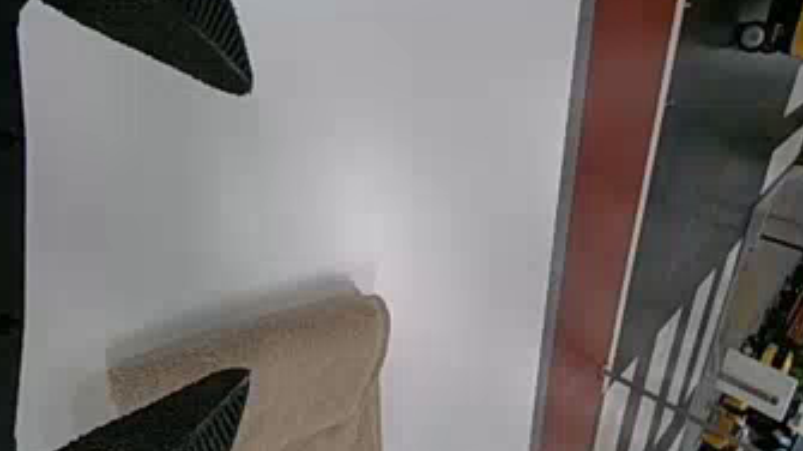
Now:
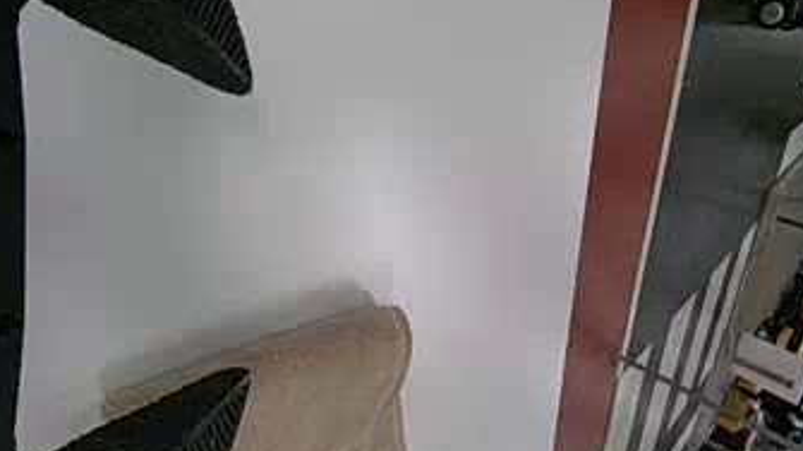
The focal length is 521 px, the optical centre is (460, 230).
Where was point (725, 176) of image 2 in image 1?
[708, 193]
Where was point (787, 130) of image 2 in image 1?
[769, 150]
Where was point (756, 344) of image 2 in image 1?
[741, 360]
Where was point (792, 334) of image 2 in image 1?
[777, 351]
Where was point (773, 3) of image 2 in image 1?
[753, 27]
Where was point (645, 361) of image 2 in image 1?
[631, 375]
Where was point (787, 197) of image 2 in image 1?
[771, 215]
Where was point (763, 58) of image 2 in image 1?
[745, 79]
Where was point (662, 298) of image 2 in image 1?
[648, 312]
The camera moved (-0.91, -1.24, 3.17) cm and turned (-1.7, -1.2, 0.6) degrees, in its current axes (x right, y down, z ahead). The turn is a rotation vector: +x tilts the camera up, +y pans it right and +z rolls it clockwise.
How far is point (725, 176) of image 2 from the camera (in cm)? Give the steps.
Same point in image 1: (708, 193)
Lens distortion: small
With the camera's turn undone = (708, 193) rotated by (1.7, 1.2, -0.6) degrees = (722, 174)
Parallax in x = 722 - 725 = -3 px, too small to triangulate
Depth by eye ≈ 404.8 cm
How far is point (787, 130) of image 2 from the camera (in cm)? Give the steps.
Same point in image 1: (769, 150)
Lens distortion: small
With the camera's turn undone = (769, 150) rotated by (1.7, 1.2, -0.6) degrees = (785, 130)
Parallax in x = 785 - 787 = -2 px, too small to triangulate
Depth by eye ≈ 523.5 cm
